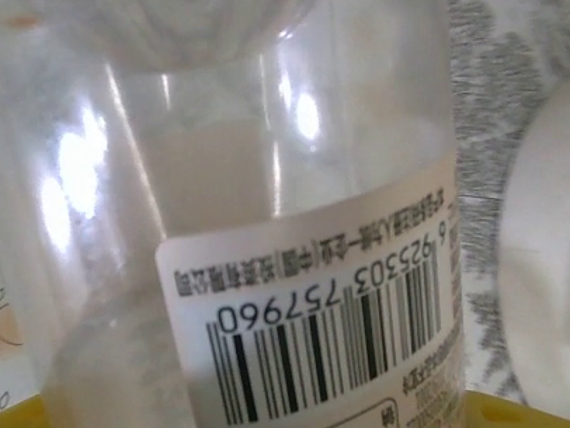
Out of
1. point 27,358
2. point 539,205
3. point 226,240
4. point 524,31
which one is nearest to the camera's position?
point 226,240

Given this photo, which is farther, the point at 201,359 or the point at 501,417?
the point at 501,417

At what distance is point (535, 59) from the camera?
0.270 m

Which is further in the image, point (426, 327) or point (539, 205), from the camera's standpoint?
point (539, 205)

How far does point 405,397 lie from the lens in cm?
6.3

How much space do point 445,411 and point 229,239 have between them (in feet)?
0.119

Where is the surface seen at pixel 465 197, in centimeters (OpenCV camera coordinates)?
(7.9, -0.7, 24.3)

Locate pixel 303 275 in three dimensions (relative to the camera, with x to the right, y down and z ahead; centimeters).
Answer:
(0.2, 0.6, 5.7)

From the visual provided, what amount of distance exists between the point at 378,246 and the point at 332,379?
0.050ft

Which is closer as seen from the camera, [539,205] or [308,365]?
[308,365]

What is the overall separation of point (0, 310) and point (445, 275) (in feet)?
0.436

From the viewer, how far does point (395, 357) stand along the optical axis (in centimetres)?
6.2

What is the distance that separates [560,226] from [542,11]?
0.392 feet

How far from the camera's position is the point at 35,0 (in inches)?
5.93

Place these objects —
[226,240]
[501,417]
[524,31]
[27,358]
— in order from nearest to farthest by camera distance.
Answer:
1. [226,240]
2. [501,417]
3. [27,358]
4. [524,31]

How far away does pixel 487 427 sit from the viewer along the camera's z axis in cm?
7.6

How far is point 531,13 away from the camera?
270mm

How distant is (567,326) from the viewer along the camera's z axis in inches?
8.56

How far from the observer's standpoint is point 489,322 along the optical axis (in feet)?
0.810

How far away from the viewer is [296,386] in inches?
2.27

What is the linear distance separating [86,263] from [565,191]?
7.69 inches

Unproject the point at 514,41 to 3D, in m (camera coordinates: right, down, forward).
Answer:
(0.109, -0.082, 0.263)
